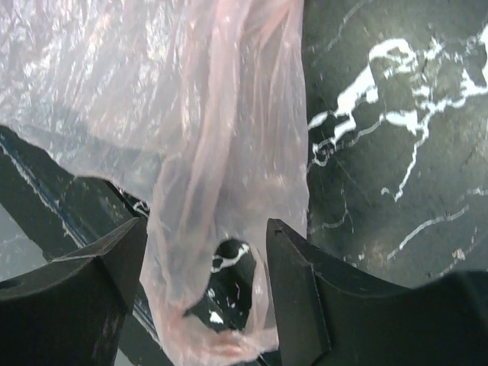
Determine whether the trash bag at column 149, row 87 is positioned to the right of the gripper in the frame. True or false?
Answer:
false
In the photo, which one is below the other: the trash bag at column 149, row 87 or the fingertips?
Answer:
the fingertips
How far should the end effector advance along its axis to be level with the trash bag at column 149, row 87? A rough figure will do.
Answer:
12 centimeters
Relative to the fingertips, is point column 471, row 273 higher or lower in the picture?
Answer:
lower
